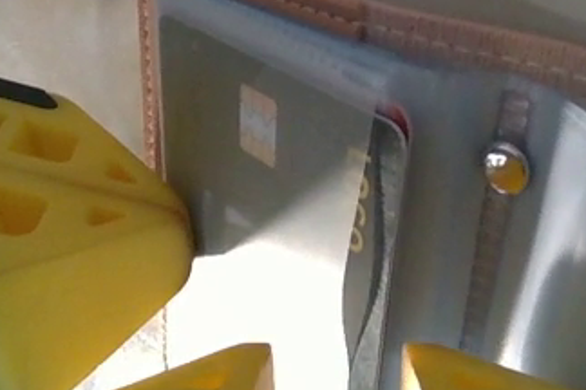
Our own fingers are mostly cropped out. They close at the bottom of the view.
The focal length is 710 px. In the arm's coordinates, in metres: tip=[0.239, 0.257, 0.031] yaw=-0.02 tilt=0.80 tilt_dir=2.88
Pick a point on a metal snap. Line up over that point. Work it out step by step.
Metal snap: pixel (501, 165)
Spot straight below the gripper: (394, 343)
Offset right in the image: about 0.011 m
Offset up in the image: about 0.028 m
Image right, in the arm's axes = (cos(yaw), sin(yaw)) = (cos(-0.02), sin(-0.02)) = (1.000, -0.020)
Image up, in the arm's axes = (-sin(yaw), cos(yaw)) = (0.020, 1.000)
Move = offset right * image right + offset up * image up = 0.011 * (1.000, -0.020) + 0.028 * (0.020, 1.000) = (0.012, 0.028) m
New position = tip + move = (0.239, 0.257) + (0.012, 0.028) = (0.251, 0.285) m
Distance to move = sqrt(0.012^2 + 0.028^2) = 0.030 m
Lined up already (within 0.02 m)? 0.030 >= 0.02, so no
